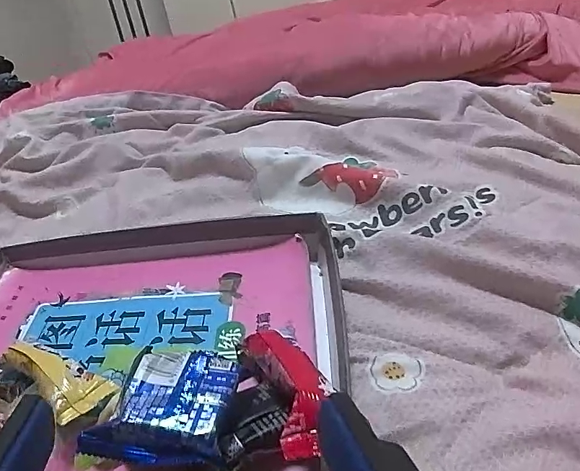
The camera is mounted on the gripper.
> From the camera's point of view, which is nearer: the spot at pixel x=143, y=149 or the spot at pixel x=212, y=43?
spot at pixel x=143, y=149
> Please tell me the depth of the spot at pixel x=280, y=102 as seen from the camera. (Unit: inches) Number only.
22
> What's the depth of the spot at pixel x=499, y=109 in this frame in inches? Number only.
20
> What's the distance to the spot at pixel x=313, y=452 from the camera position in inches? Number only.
7
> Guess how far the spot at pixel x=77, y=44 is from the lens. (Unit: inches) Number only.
117
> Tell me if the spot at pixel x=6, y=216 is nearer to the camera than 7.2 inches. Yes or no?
no
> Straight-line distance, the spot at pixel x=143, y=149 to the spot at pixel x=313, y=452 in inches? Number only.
19
